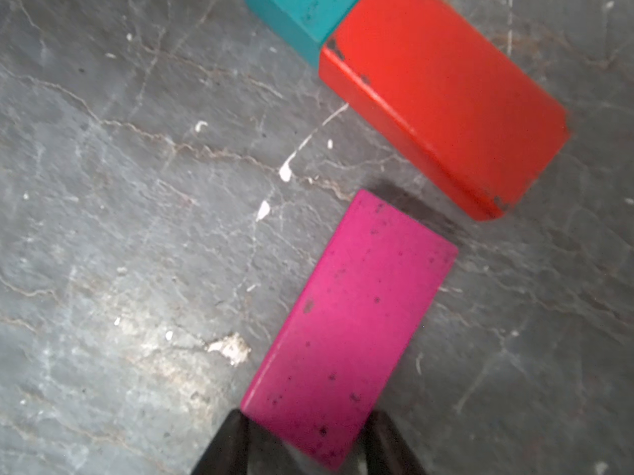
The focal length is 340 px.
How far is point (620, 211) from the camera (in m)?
0.095
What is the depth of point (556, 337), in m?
0.096
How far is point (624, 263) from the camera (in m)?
0.095
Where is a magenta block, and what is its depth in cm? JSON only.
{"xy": [384, 265], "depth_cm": 8.2}
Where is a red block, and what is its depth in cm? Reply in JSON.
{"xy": [407, 62], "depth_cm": 8.2}
